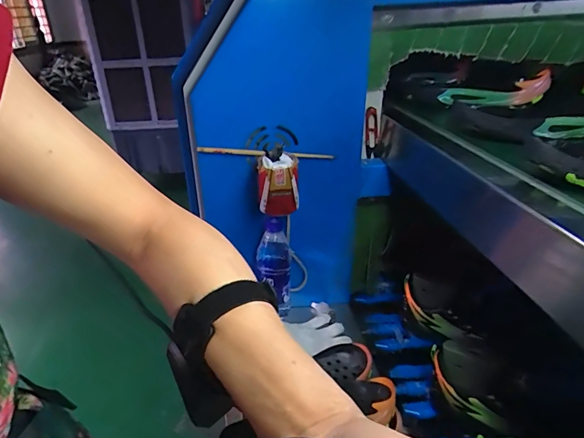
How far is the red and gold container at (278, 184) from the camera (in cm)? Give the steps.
Edges: (282, 153), (284, 216)
True size ≈ 10.2 cm
Size in pixels = √((284 - 282)² + (216 - 153)²) = 63 px
Focal length ≈ 400 px
Distance from the camera = focal length × true size / size in pixels = 400 × 10.2 / 63 = 64.8 cm
